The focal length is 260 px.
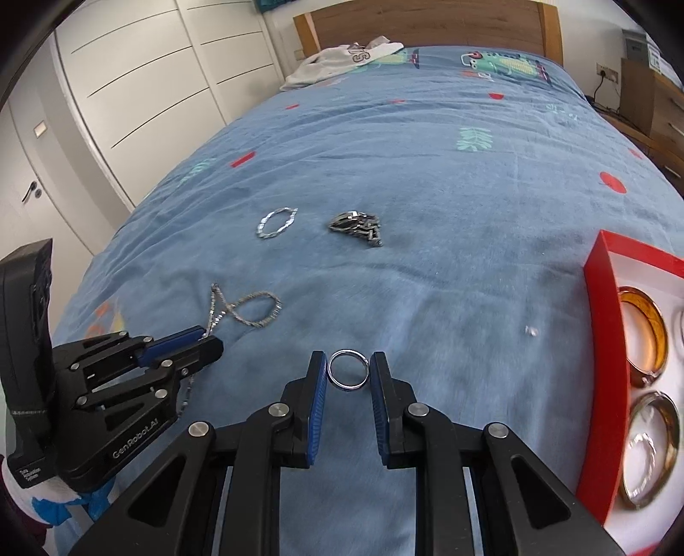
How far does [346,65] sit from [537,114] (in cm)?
94.3

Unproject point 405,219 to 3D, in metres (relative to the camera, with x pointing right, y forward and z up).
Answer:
(0.044, 0.194, 0.055)

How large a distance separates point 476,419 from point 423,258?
0.10m

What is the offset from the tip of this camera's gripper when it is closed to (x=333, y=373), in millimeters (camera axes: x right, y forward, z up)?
(-9, 5, -7)

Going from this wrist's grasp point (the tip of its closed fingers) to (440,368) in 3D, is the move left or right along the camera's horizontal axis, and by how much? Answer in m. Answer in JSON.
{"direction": "right", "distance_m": 0.045}

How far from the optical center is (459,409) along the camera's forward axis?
0.11 meters

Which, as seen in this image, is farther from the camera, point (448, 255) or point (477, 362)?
point (448, 255)

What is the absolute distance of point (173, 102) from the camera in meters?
0.80

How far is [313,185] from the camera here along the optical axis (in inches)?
9.99

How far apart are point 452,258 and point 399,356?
7.5 centimetres

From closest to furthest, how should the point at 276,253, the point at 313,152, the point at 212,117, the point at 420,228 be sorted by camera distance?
the point at 420,228 < the point at 276,253 < the point at 313,152 < the point at 212,117

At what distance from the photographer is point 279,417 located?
0.07 m

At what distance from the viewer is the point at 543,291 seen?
130 mm

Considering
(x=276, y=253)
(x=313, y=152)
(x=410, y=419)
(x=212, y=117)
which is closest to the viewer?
(x=410, y=419)

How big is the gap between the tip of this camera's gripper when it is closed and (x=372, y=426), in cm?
3.3

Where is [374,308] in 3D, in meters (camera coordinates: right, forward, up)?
(0.015, 0.154, -0.010)

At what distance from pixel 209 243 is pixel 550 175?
1.216ft

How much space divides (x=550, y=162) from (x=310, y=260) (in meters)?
0.30

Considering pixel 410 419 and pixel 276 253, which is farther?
pixel 276 253

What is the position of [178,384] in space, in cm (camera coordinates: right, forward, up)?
(-9.6, 12.0, -5.3)

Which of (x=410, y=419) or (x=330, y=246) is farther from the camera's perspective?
(x=330, y=246)

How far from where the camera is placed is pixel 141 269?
0.882 ft

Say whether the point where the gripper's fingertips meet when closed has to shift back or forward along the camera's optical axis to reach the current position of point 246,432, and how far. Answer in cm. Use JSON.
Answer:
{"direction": "back", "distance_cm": 6.7}

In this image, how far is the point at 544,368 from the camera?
10.4cm

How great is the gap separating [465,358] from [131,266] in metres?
0.41

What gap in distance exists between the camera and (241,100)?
3.868 feet

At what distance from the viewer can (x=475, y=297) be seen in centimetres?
14.1
